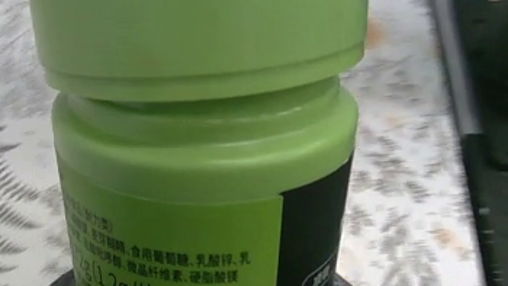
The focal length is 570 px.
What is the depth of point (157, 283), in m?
0.083
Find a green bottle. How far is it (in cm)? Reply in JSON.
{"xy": [195, 52], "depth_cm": 6.6}
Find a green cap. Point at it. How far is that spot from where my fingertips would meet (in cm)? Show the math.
Where the fingertips would meet: at (203, 273), depth ≈ 14.9 cm
Green cap: at (253, 12), depth ≈ 6.5 cm
Forward = object depth - fingertip depth = 6.5 - 14.9 = -8.4 cm
Right of the fingertips ≈ 0.7 cm
Down from the fingertips ≈ -4.1 cm
Distance = sqrt(forward^2 + right^2 + down^2) = sqrt((-8.4)^2 + 0.7^2 + (-4.1)^2) = 9.4 cm
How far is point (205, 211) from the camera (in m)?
0.076
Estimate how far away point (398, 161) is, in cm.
39.7
